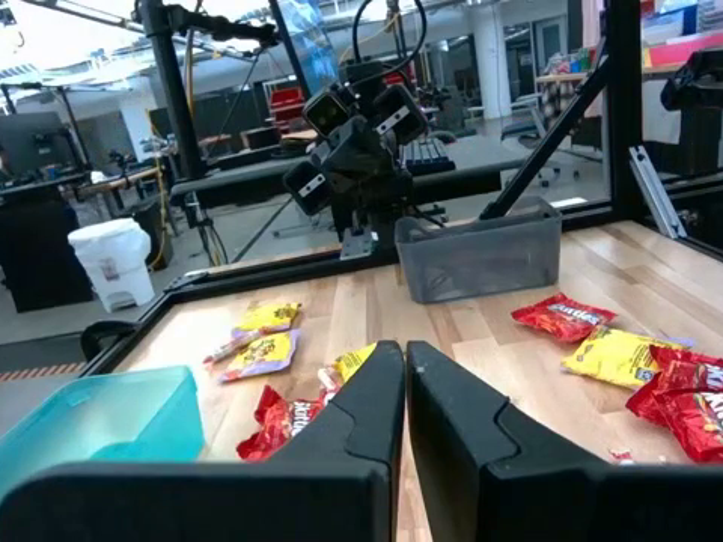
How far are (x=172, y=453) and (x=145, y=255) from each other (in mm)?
3547

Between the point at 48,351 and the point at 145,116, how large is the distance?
2468 mm

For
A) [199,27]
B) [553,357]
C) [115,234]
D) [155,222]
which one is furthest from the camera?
[155,222]

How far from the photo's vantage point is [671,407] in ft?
1.05

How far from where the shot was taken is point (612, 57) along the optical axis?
661 millimetres

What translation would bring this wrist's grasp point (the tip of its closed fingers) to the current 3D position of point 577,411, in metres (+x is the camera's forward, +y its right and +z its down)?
(0.250, 0.151, 0.084)

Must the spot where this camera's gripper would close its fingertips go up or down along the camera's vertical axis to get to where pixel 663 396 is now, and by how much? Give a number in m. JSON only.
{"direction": "down", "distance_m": 0.066}

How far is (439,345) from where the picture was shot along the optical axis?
0.50 meters

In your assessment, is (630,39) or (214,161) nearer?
(630,39)

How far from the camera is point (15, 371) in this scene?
9.593 feet

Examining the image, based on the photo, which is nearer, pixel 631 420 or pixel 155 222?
pixel 631 420

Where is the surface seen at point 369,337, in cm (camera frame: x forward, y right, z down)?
(54.2, 0.9, 7.5)

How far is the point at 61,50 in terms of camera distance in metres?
4.32

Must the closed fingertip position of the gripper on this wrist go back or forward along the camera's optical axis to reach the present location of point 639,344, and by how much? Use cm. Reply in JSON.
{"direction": "forward", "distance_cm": 28.0}

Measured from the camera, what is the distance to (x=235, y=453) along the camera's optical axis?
1.295 feet

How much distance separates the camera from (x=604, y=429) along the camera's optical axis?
337 mm

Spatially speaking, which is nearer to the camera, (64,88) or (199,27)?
(199,27)

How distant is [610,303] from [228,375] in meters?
0.41

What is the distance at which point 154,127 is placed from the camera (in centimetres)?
440.9

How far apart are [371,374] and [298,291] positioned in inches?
25.43

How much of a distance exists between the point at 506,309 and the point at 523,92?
172.41 inches

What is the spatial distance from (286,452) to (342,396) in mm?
18

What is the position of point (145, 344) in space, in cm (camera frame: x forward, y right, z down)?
(65.1, -29.0, 9.8)

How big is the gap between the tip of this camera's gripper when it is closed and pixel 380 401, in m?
0.04

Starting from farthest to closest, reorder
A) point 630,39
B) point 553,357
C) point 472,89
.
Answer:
point 472,89, point 630,39, point 553,357

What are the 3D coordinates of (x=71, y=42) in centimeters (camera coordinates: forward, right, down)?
(430.2, -257.7, -202.7)

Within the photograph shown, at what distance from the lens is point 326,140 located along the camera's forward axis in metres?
0.59
